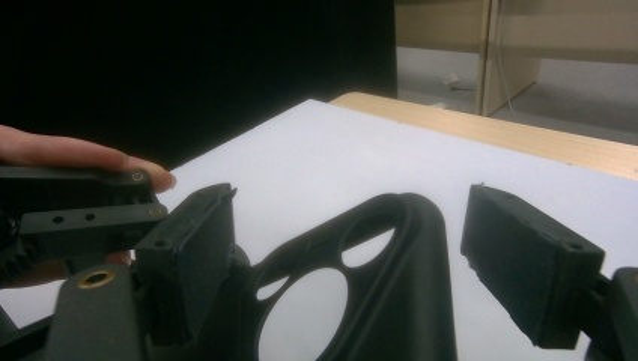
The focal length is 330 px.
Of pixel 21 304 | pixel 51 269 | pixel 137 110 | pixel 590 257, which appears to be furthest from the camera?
pixel 137 110

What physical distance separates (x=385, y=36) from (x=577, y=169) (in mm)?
1163

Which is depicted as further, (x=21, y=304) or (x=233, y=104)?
(x=233, y=104)

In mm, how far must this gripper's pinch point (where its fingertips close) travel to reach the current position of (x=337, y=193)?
237

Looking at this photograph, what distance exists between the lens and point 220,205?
0.085 m

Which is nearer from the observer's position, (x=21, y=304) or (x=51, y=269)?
(x=51, y=269)

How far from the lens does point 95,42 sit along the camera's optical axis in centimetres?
86.0

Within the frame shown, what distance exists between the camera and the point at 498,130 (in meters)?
0.416

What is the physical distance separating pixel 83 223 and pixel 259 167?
0.298 metres

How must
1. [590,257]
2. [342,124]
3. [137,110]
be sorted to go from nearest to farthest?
[590,257]
[342,124]
[137,110]

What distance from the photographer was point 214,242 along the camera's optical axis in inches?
3.20

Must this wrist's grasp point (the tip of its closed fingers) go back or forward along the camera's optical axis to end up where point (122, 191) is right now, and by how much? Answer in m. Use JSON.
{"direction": "forward", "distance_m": 0.032}

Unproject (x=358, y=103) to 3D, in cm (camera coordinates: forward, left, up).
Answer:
(57.1, -7.0, 13.6)

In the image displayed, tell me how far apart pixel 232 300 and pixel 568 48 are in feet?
5.324

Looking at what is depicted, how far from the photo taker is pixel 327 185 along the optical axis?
1.189 ft

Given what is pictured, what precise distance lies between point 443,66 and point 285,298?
7.835 feet

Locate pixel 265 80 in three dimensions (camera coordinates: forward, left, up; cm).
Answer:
(131.6, 21.5, 40.5)

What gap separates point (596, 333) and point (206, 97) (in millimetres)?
1216

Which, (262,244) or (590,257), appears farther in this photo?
(262,244)

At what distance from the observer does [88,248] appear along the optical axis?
13.0 cm

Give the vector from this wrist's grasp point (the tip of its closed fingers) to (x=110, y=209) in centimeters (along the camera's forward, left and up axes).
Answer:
(2.2, 9.5, -0.5)

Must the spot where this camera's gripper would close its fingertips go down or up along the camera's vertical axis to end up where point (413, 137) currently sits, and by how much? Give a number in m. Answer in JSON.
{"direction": "up", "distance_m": 0.061}

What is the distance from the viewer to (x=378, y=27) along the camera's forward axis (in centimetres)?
131.4

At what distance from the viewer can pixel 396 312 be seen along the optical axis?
60 millimetres

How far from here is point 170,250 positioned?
6.2 cm

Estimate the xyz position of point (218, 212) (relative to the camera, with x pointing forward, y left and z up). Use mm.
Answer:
(84, 26, -8)

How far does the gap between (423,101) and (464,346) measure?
190.8 centimetres
